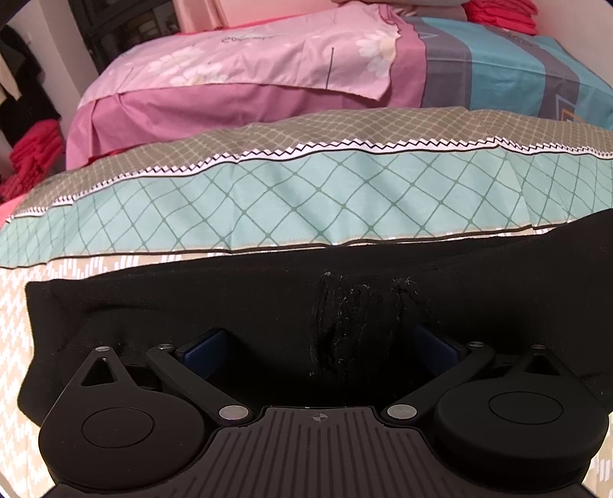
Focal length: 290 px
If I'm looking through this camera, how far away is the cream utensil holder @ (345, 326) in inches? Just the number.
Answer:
not visible
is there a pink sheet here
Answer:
yep
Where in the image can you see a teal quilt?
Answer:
(306, 199)
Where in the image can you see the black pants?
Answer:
(230, 306)
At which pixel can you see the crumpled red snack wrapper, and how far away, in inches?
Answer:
not found
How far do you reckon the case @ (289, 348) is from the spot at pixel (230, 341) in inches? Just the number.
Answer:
not visible
